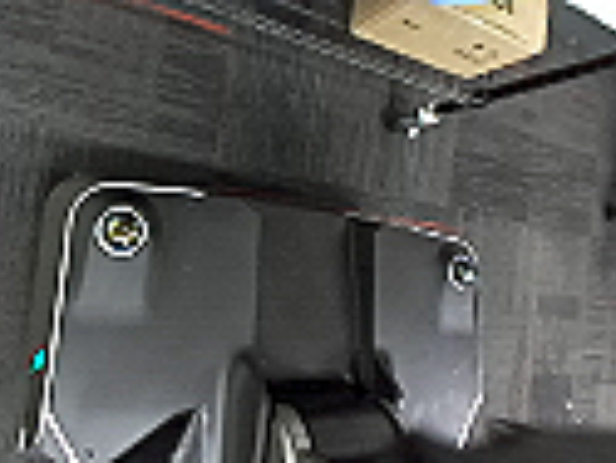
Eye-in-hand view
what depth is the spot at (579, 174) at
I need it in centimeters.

147.6 cm.

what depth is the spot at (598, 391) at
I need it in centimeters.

155.5 cm.

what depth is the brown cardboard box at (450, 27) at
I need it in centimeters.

68.6 cm.

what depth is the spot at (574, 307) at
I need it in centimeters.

146.9 cm.

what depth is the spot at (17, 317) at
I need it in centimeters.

62.5 cm.

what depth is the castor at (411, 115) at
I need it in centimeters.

99.1 cm.

